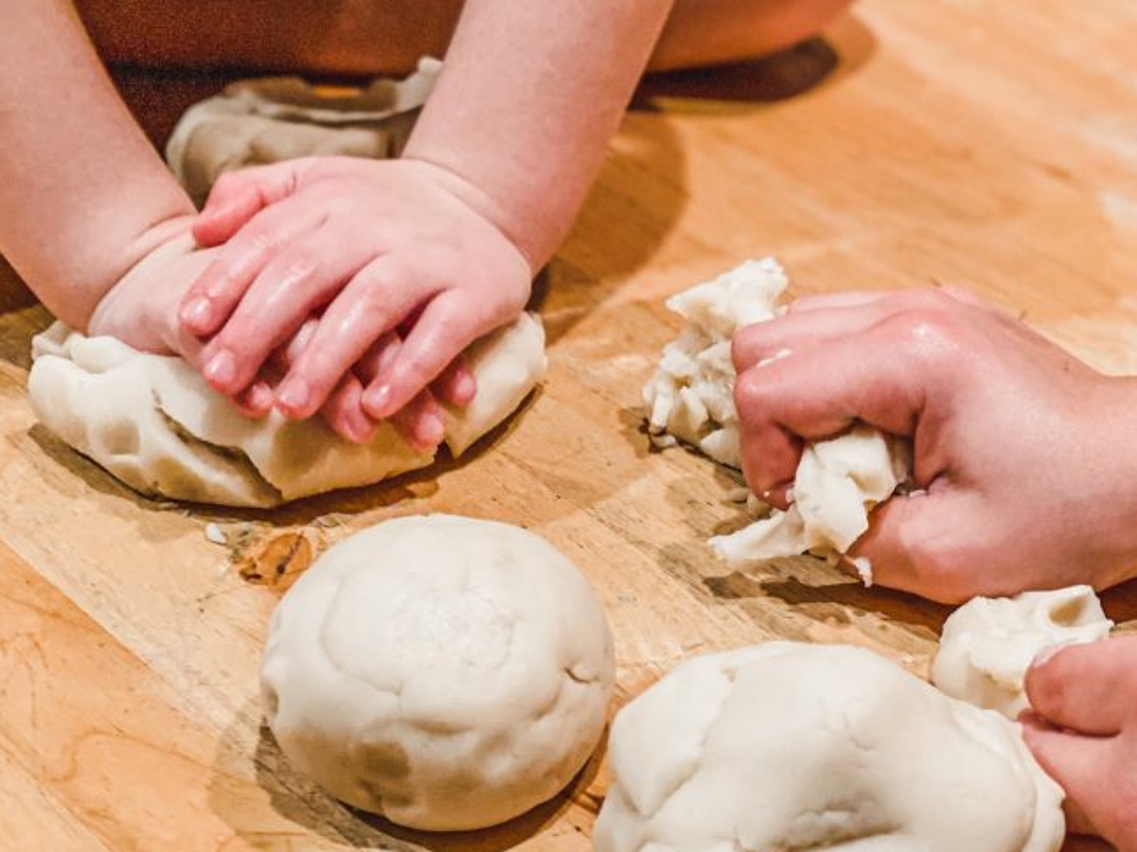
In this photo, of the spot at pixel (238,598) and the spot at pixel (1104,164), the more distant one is the spot at pixel (1104,164).
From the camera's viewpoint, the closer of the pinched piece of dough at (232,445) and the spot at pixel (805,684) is the spot at pixel (805,684).
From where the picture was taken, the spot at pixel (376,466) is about 0.556 meters away.
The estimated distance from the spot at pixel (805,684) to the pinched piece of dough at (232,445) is 0.149 meters.
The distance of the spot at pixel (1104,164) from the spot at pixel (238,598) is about 0.291 meters.
